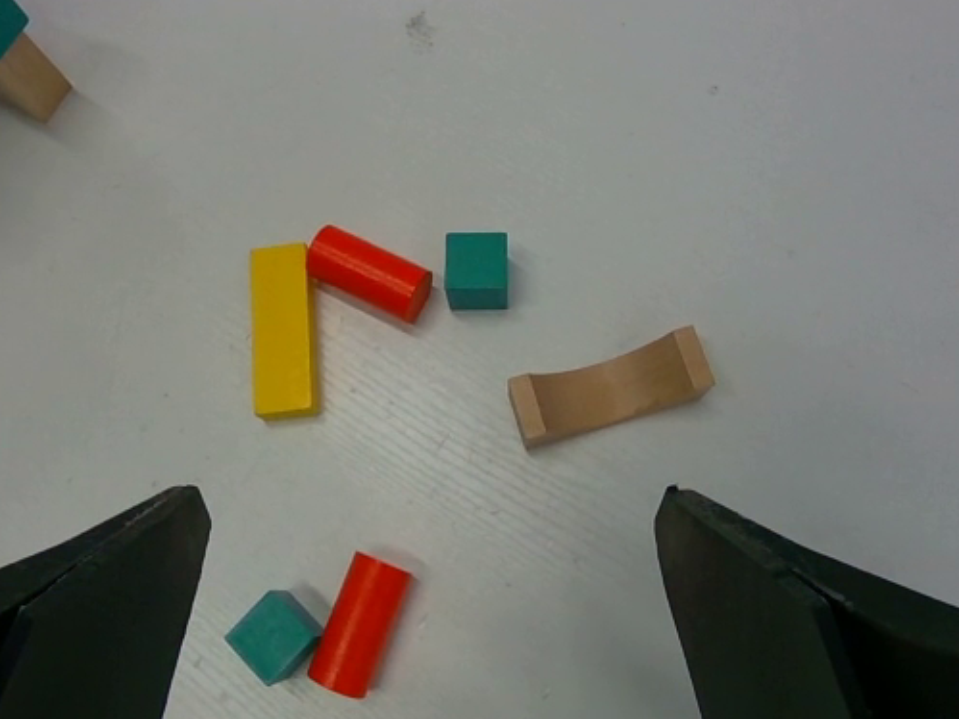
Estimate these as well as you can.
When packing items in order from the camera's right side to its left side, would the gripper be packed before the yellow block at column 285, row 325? yes
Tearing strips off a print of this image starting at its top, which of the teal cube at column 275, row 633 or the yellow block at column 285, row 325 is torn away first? the yellow block
